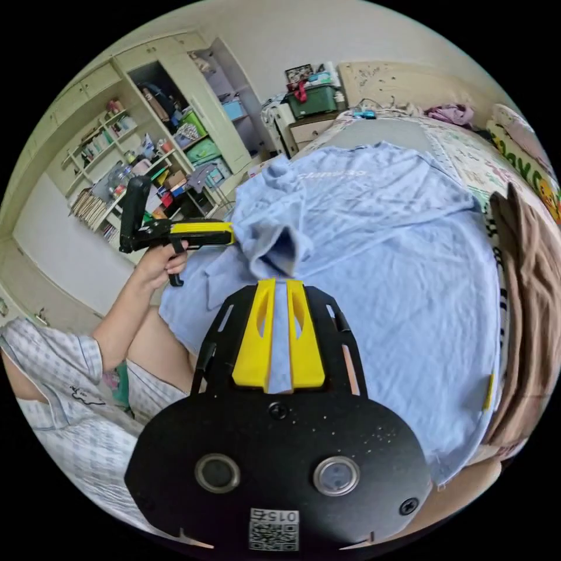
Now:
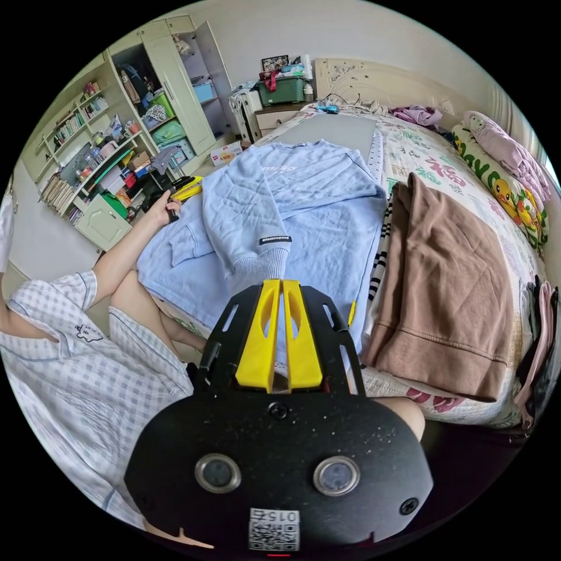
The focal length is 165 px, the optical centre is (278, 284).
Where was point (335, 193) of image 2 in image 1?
[433, 204]
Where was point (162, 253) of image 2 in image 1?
[195, 286]
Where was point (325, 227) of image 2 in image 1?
[441, 254]
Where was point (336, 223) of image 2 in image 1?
[452, 249]
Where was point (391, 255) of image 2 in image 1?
[512, 294]
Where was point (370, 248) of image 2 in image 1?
[495, 286]
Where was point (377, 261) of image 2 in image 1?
[499, 304]
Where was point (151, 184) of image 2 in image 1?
[188, 203]
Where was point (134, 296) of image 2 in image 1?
[162, 337]
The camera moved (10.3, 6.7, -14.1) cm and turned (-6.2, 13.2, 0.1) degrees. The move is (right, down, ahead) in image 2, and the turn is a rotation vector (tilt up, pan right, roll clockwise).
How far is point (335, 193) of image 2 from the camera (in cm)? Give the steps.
Same point in image 1: (433, 204)
Lens distortion: too large to triangulate
Depth ≈ 42.3 cm
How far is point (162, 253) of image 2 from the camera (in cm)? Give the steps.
Same point in image 1: (195, 286)
Lens distortion: too large to triangulate
Depth ≈ 46.0 cm
